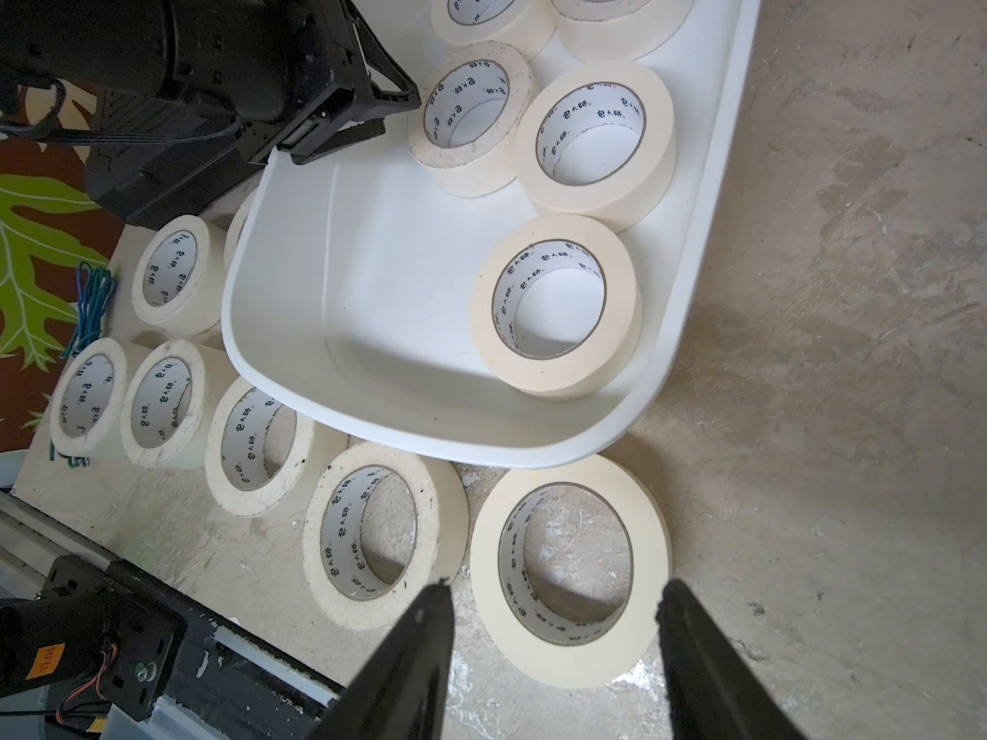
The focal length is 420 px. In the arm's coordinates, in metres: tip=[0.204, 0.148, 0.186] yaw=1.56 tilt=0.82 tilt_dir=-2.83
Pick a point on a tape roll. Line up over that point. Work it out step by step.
Tape roll: at (571, 653)
Spot straight below the gripper: (638, 550)
Error right in the picture ≈ -0.038 m
Error up in the picture ≈ -0.049 m
Picture right, in the arm's axes = (cos(yaw), sin(yaw)) = (cos(1.56), sin(1.56)) = (0.011, 1.000)
Picture up, in the arm's axes = (-sin(yaw), cos(yaw)) = (-1.000, 0.011)
Move = error right * picture right + error up * picture up = -0.038 * (0.011, 1.000) + (-0.049) * (-1.000, 0.011) = (0.049, -0.039) m
Goal = tip + move = (0.204, 0.148) + (0.049, -0.039) = (0.253, 0.109) m
Distance to move = sqrt(0.049^2 + (-0.039)^2) = 0.063 m
Lined up already (within 0.02 m)? 0.063 >= 0.02, so no
